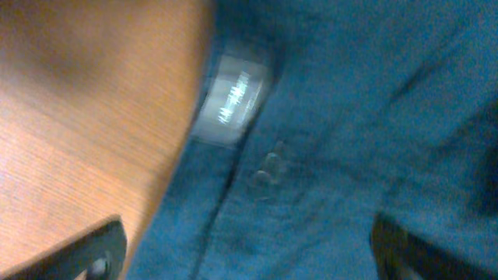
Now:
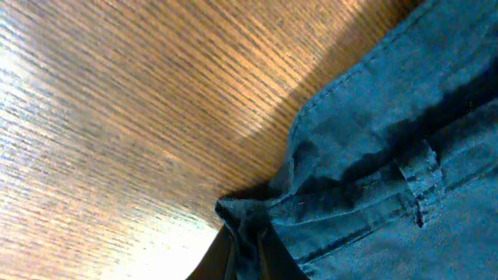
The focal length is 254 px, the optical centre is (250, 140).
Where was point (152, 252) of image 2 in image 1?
out of view
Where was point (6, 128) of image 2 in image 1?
out of view
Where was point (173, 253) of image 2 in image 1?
out of view
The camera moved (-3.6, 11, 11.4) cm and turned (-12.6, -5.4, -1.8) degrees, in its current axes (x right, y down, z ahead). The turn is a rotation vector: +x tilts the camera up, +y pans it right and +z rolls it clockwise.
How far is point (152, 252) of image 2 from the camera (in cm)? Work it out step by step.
Match in image 1: out of view, so can't triangulate
Estimated depth ~ 9.4 cm
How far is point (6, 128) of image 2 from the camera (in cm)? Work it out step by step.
Match in image 1: out of view, so can't triangulate
Estimated depth ~ 7.0 cm
